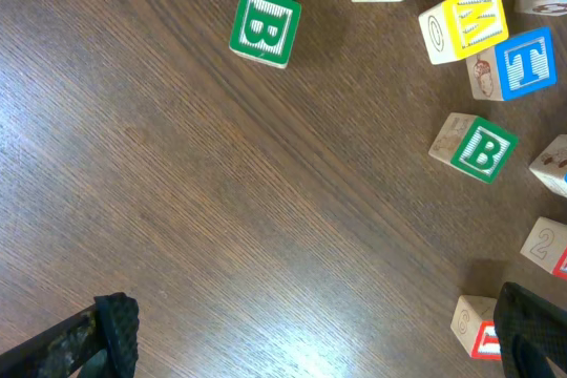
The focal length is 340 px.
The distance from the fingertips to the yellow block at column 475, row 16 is 6.6 in.
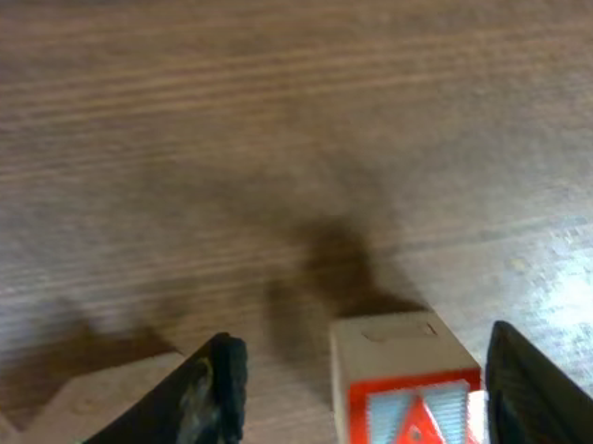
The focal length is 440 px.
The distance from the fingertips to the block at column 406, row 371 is 0.5 in.
